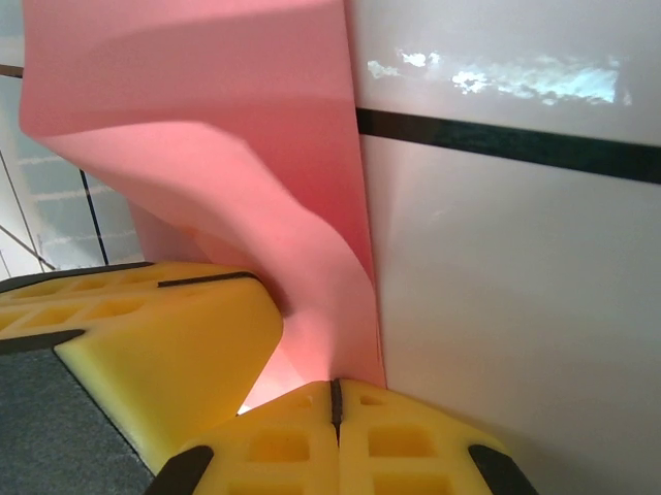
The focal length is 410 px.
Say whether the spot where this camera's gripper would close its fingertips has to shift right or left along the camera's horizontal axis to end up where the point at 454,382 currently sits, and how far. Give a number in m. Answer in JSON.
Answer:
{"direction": "right", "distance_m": 0.020}

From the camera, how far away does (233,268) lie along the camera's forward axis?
0.098 metres

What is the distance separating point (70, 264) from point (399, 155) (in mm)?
194

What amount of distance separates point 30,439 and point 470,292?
0.076 metres

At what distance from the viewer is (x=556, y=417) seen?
0.202ft

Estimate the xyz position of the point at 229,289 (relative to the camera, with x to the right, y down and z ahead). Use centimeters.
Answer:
(-2.1, 0.8, 8.7)

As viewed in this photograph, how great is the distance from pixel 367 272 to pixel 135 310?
1.76 inches

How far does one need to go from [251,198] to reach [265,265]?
0.016 m

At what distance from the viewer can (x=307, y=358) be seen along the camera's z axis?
0.323 ft

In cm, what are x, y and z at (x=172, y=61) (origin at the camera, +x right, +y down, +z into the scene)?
(-3.3, -4.0, 8.5)

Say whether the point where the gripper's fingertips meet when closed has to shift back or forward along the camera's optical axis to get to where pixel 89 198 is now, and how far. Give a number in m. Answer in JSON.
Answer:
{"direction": "forward", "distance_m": 0.058}

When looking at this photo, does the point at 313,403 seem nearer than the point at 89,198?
Yes

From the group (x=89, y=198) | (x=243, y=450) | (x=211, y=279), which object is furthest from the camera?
(x=89, y=198)

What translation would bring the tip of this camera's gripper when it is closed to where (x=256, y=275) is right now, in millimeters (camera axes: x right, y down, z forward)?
(-19, -29, 2)

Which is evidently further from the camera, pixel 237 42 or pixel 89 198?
pixel 89 198

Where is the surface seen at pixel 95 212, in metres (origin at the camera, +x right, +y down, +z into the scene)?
(-0.088, -0.015, 0.152)

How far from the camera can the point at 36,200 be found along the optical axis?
0.642 ft

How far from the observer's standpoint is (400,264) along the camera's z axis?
7.0 cm

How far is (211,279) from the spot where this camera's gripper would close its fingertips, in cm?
4.1

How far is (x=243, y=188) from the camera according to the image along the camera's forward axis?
0.279 feet

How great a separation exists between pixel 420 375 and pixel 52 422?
0.211ft

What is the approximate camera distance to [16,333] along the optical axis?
7.1cm

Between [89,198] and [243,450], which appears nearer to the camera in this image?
[243,450]

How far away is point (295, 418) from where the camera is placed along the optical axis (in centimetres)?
7.2

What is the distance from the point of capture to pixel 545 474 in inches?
2.63

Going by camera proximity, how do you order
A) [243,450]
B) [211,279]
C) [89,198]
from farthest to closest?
[89,198]
[211,279]
[243,450]
